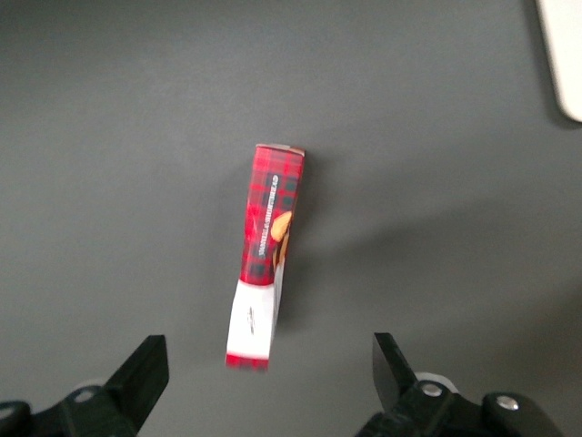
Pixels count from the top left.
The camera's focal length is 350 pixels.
> How far forward must the end effector still travel before its fingertips draw even with the red cookie box at (265, 247) (inches)? Roughly is fine.
6 inches
> From the wrist camera, does the red cookie box at (265, 247) show up left or right of the gripper?
Left
